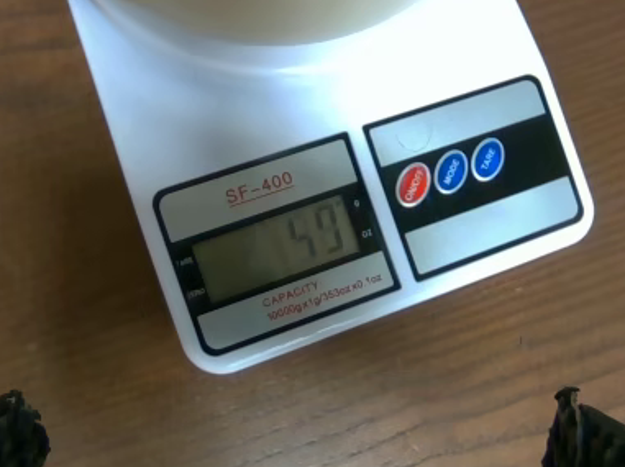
> How far to the left or right of where the gripper is pointing is the white scale at (351, 164)?
Right 1.8 centimetres
> Along the tool's pointing axis, how far past the tip is the white scale at (351, 164)?
Approx. 9.8 centimetres
